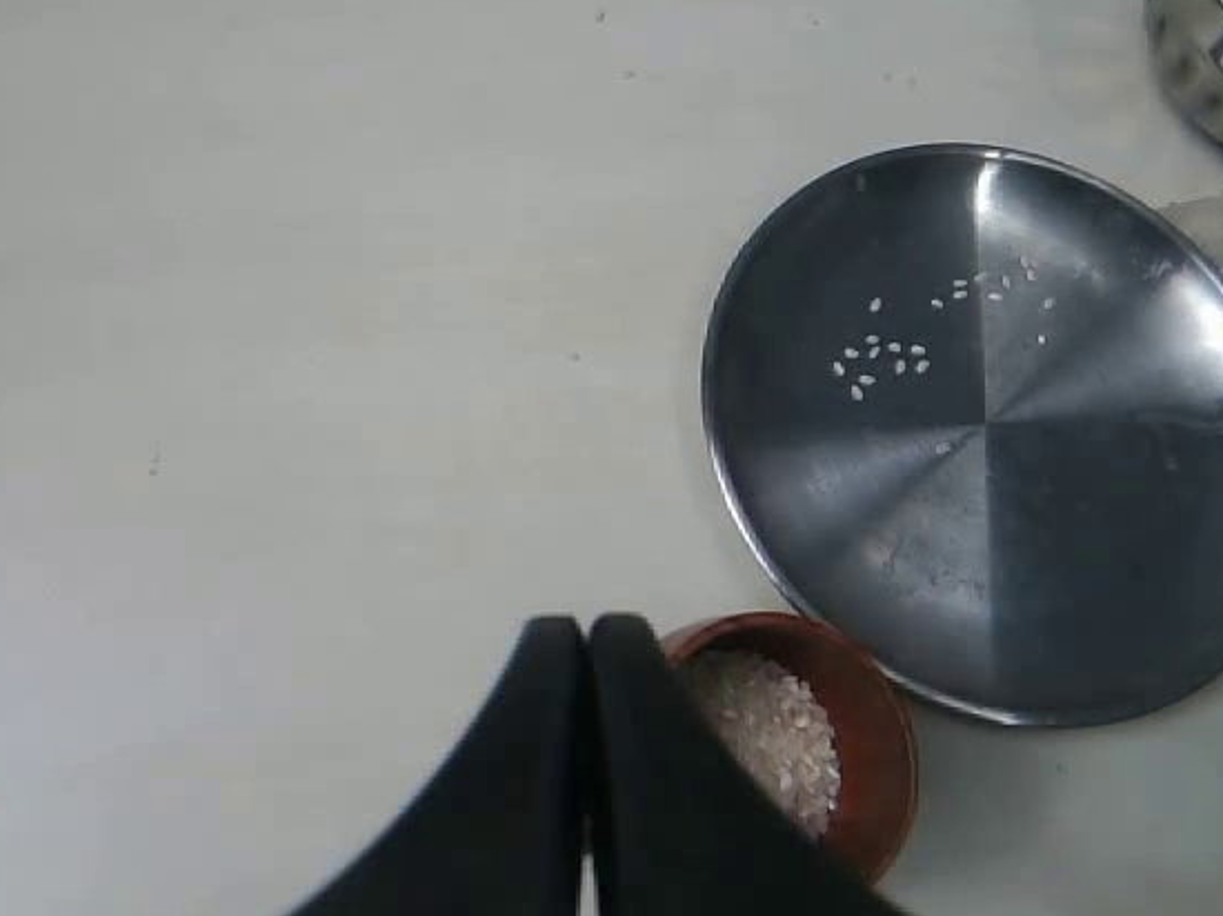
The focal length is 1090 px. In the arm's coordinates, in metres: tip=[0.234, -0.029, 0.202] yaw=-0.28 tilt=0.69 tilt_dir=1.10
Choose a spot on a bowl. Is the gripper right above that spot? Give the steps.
Bowl: at (1221, 78)
Spot straight below the gripper: (462, 743)
Gap right in the image: about 0.252 m
Gap up in the image: about 0.223 m
Image right, in the arm's axes = (cos(yaw), sin(yaw)) = (cos(-0.28), sin(-0.28)) = (0.961, -0.276)
Image up, in the arm's axes = (-sin(yaw), cos(yaw)) = (0.276, 0.961)
Move = gap right * image right + gap up * image up = 0.252 * (0.961, -0.276) + 0.223 * (0.276, 0.961) = (0.304, 0.145) m
New position = tip + move = (0.234, -0.029) + (0.304, 0.145) = (0.538, 0.116) m
Length of the move = sqrt(0.304^2 + 0.145^2) = 0.337 m
Lined up (within 0.02 m)? 0.337 >= 0.02, so no
